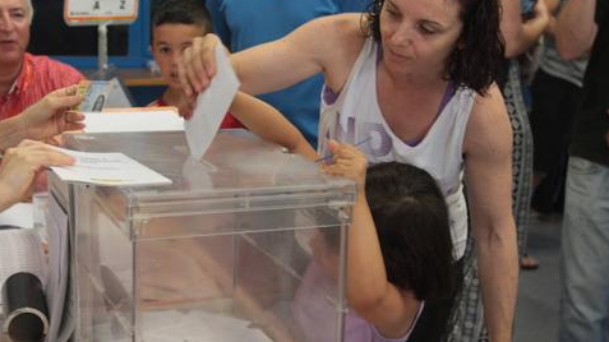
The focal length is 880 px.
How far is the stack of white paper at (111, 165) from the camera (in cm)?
99.4
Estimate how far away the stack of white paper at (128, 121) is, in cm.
148.5
